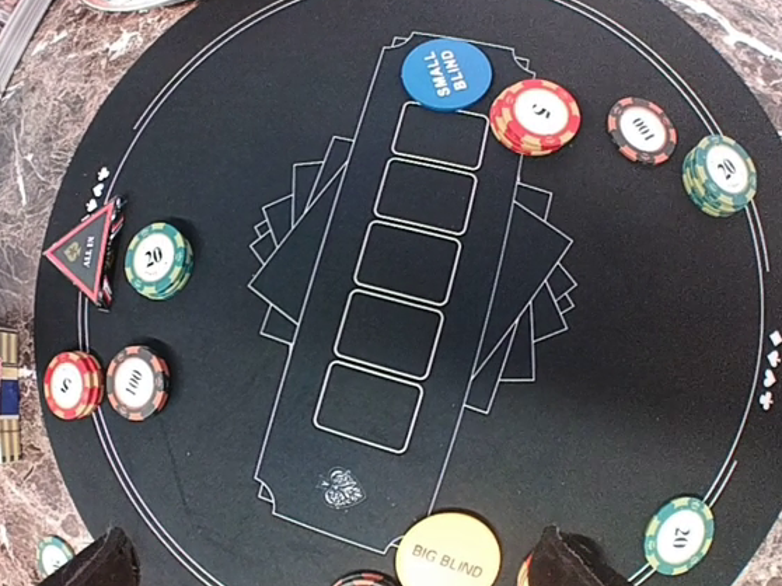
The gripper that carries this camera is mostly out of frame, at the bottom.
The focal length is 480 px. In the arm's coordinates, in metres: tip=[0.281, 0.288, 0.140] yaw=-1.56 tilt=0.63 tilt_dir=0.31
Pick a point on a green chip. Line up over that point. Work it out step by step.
Green chip: at (678, 533)
Where the gripper would land: (392, 475)
Error right in the picture ≈ 0.143 m
Error up in the picture ≈ -0.037 m
Picture right, in the arm's axes = (cos(yaw), sin(yaw)) = (cos(-1.56), sin(-1.56)) = (0.011, -1.000)
Picture up, in the arm's axes = (-sin(yaw), cos(yaw)) = (1.000, 0.011)
Move = error right × picture right + error up × picture up = 0.143 × (0.011, -1.000) + (-0.037) × (1.000, 0.011) = (-0.035, -0.143) m
Target = tip + move = (0.281, 0.288) + (-0.035, -0.143) = (0.246, 0.145) m
Distance to move = √((-0.035)² + (-0.143)²) = 0.147 m
Lined up already (within 0.02 m)? 0.147 ≥ 0.02, so no
